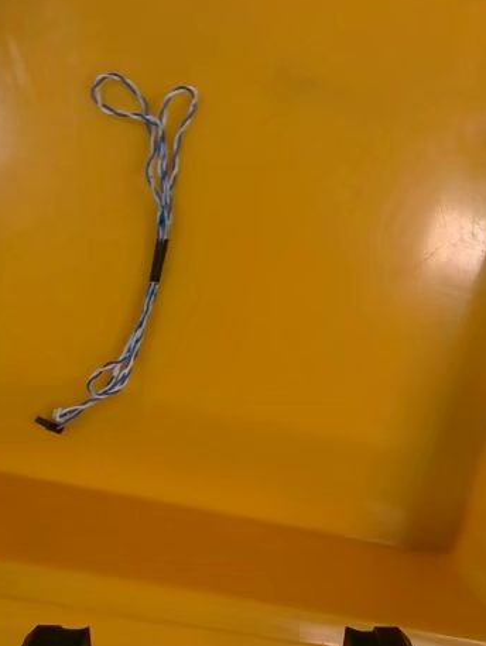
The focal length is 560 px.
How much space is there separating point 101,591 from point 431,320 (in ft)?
0.635

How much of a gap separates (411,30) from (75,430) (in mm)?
237

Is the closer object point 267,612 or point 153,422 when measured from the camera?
point 267,612

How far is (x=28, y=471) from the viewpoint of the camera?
0.856 ft

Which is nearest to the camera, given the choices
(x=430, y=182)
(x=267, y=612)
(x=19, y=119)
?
(x=267, y=612)

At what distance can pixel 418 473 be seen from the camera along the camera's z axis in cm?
28.5

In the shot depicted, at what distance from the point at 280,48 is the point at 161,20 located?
52 millimetres

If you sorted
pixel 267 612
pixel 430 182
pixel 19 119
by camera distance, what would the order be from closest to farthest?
pixel 267 612 → pixel 19 119 → pixel 430 182

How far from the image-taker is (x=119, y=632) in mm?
209

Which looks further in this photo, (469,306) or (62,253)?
(469,306)

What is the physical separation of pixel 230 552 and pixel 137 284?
129mm

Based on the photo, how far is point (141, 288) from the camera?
25.7 cm

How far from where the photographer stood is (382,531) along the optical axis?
11.27 inches

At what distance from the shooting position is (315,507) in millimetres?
280

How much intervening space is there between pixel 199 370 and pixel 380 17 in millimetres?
175

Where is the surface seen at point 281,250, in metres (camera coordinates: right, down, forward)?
(0.018, -0.033, 0.263)

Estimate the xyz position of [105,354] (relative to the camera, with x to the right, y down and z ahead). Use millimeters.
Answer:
(-64, 15, 258)

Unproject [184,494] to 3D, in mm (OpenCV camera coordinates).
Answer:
(-29, 86, 272)

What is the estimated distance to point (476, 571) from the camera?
269mm

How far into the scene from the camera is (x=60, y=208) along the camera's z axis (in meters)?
0.249

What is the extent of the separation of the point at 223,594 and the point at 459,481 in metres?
0.143

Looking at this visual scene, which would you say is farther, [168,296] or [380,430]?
[380,430]

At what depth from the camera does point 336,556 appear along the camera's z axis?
10.38 inches
